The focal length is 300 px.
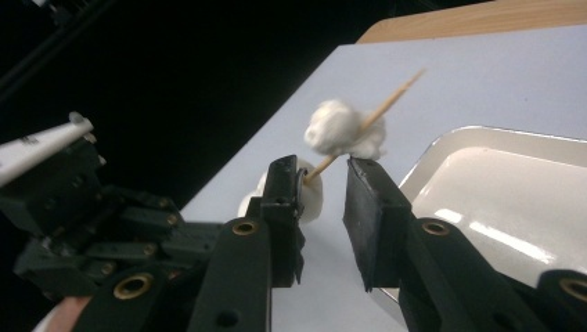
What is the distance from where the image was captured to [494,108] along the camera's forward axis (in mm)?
262

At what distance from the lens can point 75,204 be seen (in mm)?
173

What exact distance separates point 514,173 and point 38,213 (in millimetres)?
298

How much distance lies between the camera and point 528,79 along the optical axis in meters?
0.261

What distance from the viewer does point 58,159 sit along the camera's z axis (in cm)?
16.3

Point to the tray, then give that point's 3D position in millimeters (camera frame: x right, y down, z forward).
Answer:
[445,147], at (129, -16, 254)

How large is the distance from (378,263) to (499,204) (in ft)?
0.580

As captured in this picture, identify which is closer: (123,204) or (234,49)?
(123,204)

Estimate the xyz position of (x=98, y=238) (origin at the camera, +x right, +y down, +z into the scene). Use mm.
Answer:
(-112, 42, 173)

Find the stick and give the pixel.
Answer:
[392, 98]

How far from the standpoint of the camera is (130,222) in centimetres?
18.1

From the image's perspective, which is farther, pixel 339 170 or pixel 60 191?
pixel 339 170

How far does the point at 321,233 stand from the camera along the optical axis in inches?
11.37

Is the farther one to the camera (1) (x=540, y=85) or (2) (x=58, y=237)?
(1) (x=540, y=85)

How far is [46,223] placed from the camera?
0.526ft

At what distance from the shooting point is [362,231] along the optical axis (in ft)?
0.281

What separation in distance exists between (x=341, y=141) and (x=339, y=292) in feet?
0.559

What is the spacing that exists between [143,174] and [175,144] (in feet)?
0.441

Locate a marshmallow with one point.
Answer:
(339, 127)

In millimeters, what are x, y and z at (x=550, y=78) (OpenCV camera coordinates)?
(214, -73, 249)
